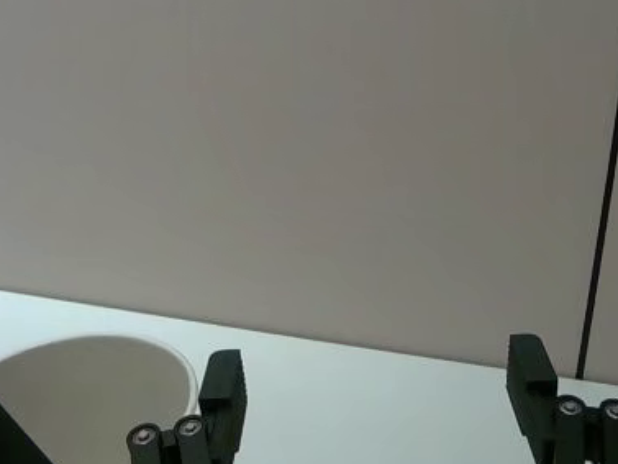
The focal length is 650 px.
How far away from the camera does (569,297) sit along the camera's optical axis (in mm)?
380

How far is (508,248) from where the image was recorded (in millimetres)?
380

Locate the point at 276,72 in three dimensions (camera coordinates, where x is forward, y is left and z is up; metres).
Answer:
(0.381, 0.019, 0.095)

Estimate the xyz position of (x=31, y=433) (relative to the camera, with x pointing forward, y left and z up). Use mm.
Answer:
(264, 106, -77)

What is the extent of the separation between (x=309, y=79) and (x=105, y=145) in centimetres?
15.8

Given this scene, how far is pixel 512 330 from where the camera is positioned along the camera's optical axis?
0.40m

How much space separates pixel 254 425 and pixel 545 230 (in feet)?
0.66

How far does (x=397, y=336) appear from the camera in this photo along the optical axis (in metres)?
0.43

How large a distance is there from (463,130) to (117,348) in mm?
213

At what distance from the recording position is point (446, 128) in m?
0.36

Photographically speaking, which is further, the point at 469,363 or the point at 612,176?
the point at 469,363

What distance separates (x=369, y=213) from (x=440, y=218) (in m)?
0.04

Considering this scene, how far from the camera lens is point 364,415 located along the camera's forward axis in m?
0.39

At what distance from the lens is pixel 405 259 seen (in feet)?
1.33

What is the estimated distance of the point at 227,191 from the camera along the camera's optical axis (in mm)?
430

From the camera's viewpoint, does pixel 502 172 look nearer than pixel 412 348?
Yes

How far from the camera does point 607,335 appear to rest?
383 mm

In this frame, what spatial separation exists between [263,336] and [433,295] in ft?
0.39

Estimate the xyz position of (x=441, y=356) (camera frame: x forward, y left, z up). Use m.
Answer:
(0.430, -0.088, -0.082)

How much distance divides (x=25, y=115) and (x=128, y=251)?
11.9 cm
